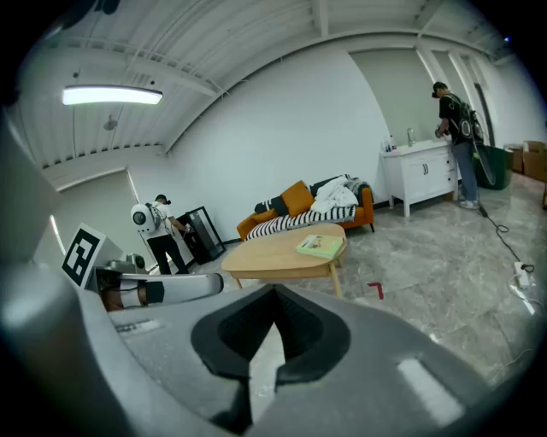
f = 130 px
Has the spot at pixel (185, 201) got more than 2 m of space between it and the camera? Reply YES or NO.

YES

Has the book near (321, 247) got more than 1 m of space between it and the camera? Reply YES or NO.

NO

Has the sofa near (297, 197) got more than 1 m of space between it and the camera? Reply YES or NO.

YES

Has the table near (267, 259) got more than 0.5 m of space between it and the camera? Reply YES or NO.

YES

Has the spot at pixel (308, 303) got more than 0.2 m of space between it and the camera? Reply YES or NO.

NO

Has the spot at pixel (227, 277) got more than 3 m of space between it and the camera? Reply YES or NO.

NO

